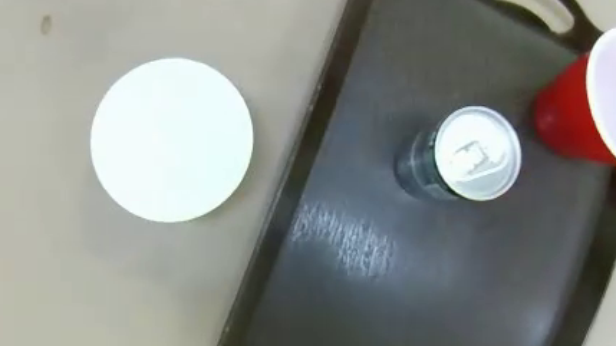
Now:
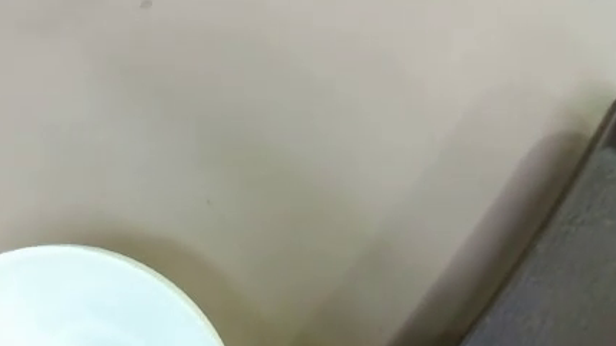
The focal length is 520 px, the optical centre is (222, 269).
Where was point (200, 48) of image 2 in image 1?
out of view
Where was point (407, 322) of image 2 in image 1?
[311, 72]
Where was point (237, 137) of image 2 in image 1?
[207, 18]
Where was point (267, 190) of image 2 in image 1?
[226, 34]
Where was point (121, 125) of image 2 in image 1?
[156, 28]
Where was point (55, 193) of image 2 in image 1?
[134, 64]
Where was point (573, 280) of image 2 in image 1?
[396, 30]
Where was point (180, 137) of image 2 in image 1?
[183, 25]
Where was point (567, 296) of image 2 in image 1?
[396, 38]
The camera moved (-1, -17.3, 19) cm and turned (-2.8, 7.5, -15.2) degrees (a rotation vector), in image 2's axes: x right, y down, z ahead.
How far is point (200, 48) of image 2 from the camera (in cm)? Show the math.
Match in image 1: out of view, so can't triangulate
Estimated depth ≈ 17.2 cm
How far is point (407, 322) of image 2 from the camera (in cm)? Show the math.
Match in image 1: (311, 72)
Lens distortion: too large to triangulate
Estimated depth ≈ 18.9 cm
